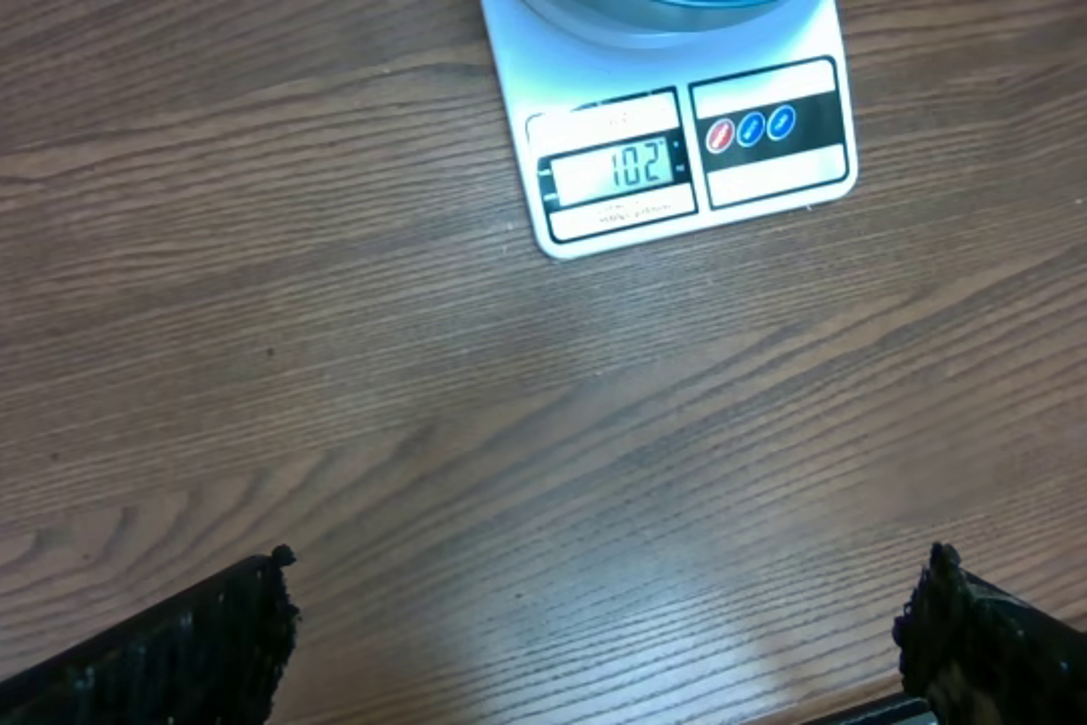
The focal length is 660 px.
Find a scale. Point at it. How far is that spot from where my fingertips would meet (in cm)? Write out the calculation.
Where the fingertips would meet: at (605, 595), depth ≈ 9.5 cm
Scale: at (683, 133), depth ≈ 29.1 cm
Ahead = object depth - fingertip depth = 29.1 - 9.5 = 19.6 cm
Right of the fingertips ≈ 3.3 cm
Down from the fingertips ≈ -13.6 cm
Straight-line distance = √(ahead² + right² + down²) = √(19.6² + 3.3² + (-13.6)²) = 24.1 cm
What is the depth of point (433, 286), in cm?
30.5
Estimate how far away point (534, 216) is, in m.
0.291
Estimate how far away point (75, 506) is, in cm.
29.8
